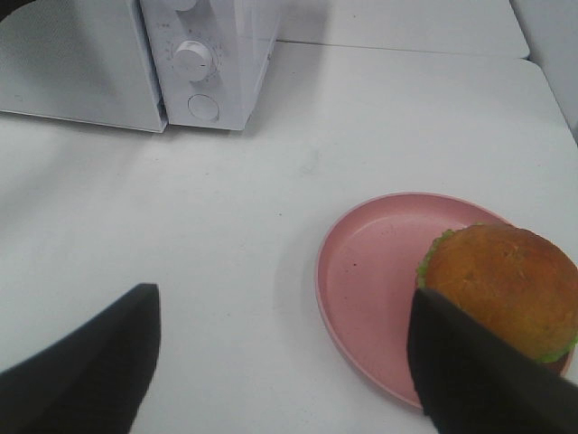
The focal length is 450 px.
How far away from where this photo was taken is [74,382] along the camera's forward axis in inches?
2.80

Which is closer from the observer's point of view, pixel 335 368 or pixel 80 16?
pixel 335 368

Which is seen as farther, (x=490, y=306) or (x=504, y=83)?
(x=504, y=83)

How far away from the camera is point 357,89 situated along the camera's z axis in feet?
1.990

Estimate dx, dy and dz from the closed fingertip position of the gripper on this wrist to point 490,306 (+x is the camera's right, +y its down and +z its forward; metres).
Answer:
(0.125, 0.034, 0.162)

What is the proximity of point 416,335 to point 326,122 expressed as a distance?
46.3cm

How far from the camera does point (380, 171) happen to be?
498 millimetres

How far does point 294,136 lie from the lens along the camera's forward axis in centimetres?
54.0

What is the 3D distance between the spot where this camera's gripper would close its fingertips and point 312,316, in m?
0.264

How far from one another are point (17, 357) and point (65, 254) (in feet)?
0.323

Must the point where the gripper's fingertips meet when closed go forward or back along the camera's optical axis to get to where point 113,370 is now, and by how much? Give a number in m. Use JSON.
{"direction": "back", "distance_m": 0.033}

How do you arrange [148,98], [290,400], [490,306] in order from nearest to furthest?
[490,306]
[290,400]
[148,98]

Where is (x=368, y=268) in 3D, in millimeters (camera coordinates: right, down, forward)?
(71, 60, 400)

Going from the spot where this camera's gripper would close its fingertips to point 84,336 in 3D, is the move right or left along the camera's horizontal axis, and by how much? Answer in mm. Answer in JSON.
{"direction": "left", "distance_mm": 39}

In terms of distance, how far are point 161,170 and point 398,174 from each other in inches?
10.28

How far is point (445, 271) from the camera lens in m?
0.309

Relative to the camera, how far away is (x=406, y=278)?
394mm

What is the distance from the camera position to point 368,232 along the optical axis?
425 millimetres

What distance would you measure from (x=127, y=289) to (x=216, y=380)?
115mm

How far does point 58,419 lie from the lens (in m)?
0.065

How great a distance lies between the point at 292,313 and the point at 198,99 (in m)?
0.264

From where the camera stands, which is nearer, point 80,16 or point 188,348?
point 188,348

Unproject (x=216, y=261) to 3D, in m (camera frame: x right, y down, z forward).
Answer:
(-0.067, 0.057, 0.413)

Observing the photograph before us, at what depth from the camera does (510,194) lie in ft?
1.554

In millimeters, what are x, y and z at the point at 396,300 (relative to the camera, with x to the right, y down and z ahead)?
(90, 84, 380)

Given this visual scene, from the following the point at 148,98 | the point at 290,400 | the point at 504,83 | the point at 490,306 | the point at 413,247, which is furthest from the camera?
the point at 504,83

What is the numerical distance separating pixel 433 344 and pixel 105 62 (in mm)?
481
